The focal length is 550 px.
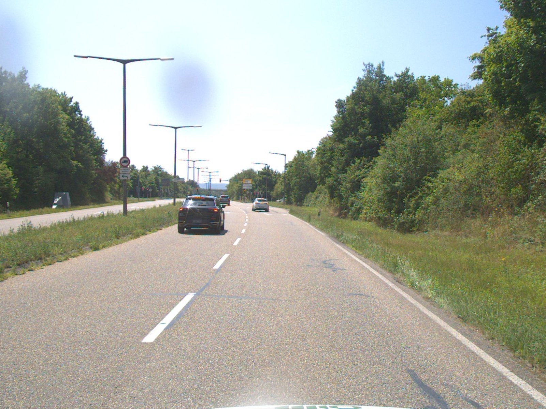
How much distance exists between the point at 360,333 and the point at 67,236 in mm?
12873

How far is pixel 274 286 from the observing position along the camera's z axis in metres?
9.86

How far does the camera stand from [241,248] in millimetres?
17293

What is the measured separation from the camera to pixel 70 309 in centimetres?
772

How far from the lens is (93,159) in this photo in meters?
72.7

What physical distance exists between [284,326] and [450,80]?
39154mm

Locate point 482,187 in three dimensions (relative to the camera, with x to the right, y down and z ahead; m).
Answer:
(8.77, -0.68, 22.79)

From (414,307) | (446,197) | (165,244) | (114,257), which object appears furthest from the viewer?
(446,197)

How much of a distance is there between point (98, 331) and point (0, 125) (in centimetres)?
5464

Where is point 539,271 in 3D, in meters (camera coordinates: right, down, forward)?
(6.13, 1.47, 12.53)

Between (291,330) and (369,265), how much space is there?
724 cm

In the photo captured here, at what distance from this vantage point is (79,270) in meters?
11.5

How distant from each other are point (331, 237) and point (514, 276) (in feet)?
41.5

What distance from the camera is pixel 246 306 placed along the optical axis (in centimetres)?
804

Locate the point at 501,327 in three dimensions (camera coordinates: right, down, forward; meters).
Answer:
(2.65, 1.36, 6.33)

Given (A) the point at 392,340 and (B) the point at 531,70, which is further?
(B) the point at 531,70

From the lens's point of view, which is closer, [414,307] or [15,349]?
[15,349]

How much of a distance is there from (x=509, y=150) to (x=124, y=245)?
1419 centimetres

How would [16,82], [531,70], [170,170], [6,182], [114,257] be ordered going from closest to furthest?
1. [114,257]
2. [531,70]
3. [6,182]
4. [16,82]
5. [170,170]

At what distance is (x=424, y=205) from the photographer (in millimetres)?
26170

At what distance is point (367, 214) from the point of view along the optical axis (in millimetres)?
40238

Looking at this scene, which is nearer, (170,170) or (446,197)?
(446,197)

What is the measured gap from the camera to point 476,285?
924 cm
